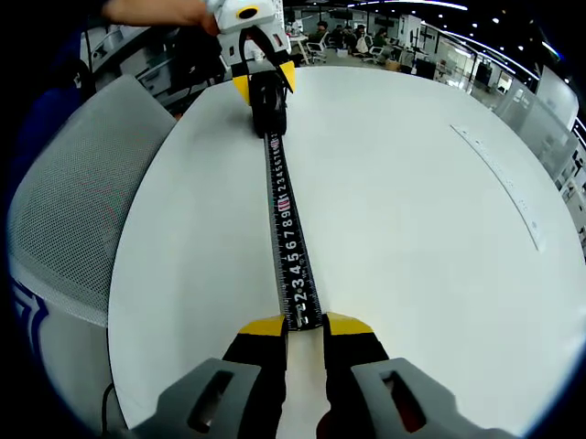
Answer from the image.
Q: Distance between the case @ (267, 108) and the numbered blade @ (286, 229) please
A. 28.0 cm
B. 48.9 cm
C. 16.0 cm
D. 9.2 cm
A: C
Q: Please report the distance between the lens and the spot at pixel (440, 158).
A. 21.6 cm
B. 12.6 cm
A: A
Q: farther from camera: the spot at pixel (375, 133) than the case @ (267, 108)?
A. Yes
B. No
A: A
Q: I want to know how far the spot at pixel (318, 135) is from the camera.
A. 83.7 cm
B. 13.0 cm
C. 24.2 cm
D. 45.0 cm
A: C
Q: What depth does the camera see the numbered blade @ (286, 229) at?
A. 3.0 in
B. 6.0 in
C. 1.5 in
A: B
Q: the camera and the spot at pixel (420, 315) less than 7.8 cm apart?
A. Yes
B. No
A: B
